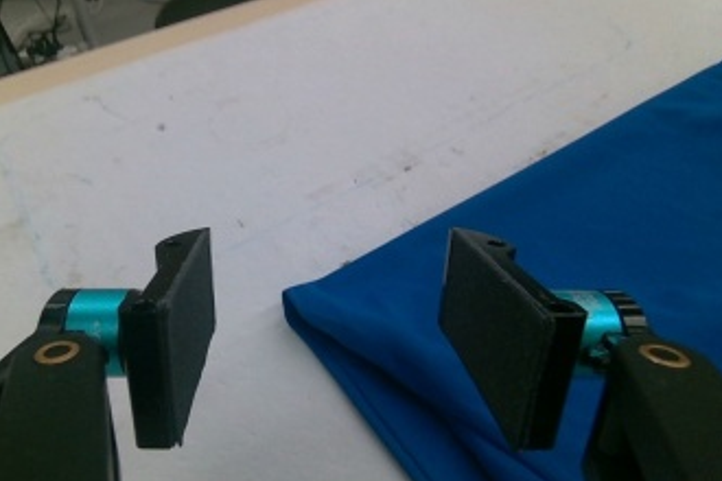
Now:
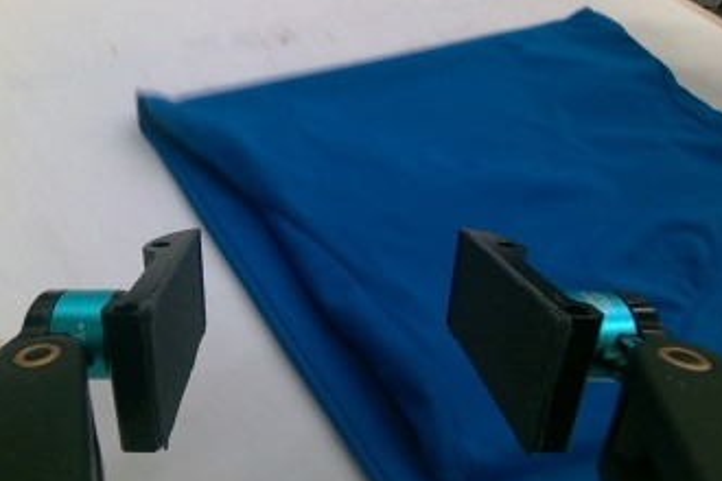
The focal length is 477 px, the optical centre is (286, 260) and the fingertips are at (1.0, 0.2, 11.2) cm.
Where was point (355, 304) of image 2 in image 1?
out of view
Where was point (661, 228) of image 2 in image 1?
out of view
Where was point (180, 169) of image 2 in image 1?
[341, 370]
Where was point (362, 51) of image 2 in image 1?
[495, 161]
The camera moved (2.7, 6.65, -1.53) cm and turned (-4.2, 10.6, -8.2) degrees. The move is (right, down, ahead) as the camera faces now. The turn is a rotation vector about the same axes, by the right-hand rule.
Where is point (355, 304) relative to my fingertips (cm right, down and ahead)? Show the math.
Match in image 1: out of view, so can't triangulate
Depth ≈ 16.8 cm
Right of the camera = (x - centre x) × depth / focal length = (355 - 286) × 16.8 / 477 = 2.4 cm
Down from the camera = (y - centre y) × depth / focal length = (304 - 260) × 16.8 / 477 = 1.5 cm
Offset = (right, down, depth) - fingertips = (2.4, 1.5, 16.8) - (1.0, 0.2, 11.2) = (1.4, 1.3, 5.6) cm
Between the fingers? no
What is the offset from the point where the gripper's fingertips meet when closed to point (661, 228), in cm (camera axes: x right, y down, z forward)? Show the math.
Match in image 1: out of view, so can't triangulate
Depth ≈ 23.7 cm
Right of the camera ≈ 18.9 cm
Down from the camera ≈ -1.6 cm
Offset = (right, down, depth) - fingertips = (18.9, -1.6, 23.7) - (1.0, 0.2, 11.2) = (17.9, -1.8, 12.5) cm
Between the fingers? no
